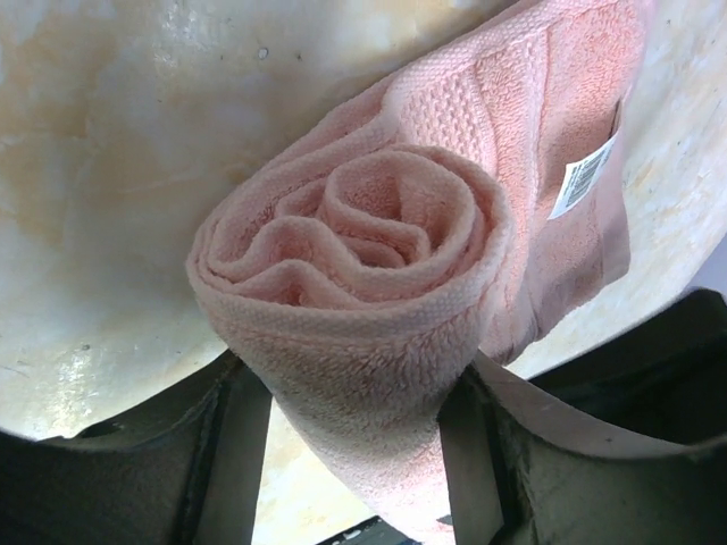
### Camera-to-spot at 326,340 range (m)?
0.086 metres

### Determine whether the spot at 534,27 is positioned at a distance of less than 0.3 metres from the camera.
yes

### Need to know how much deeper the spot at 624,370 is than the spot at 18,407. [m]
0.074 metres

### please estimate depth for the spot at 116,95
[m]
0.094 metres

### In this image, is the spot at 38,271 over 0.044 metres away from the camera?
yes

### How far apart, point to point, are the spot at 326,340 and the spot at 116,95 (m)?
0.063 metres

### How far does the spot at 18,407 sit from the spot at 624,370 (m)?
0.199 metres

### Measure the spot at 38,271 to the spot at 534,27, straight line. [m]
0.145 metres

